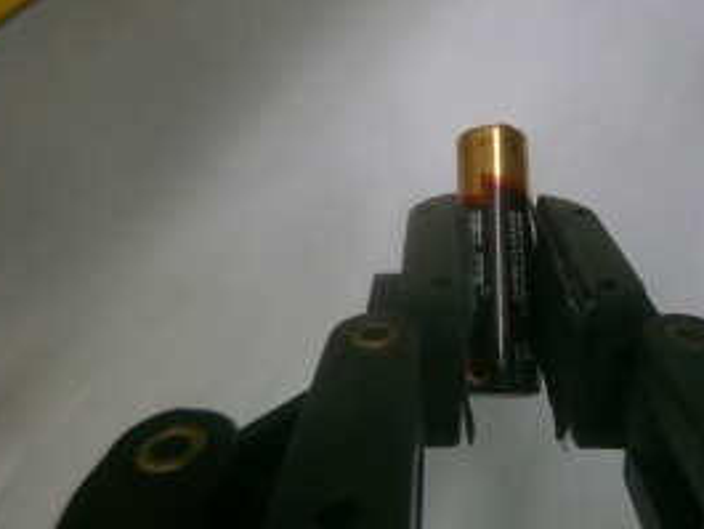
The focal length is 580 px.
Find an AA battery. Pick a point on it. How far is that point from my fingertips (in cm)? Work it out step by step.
Where the fingertips would meet: pixel (490, 248), depth ≈ 11.4 cm
AA battery: pixel (492, 190), depth ≈ 9.1 cm
Forward = object depth - fingertip depth = 9.1 - 11.4 = -2.3 cm
Right of the fingertips ≈ -0.1 cm
Down from the fingertips ≈ -1.1 cm
Distance = √(forward² + right² + down²) = √((-2.3)² + (-0.1)² + (-1.1)²) = 2.6 cm
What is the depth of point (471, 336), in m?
0.089
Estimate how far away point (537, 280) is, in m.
0.091
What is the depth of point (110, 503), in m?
0.051
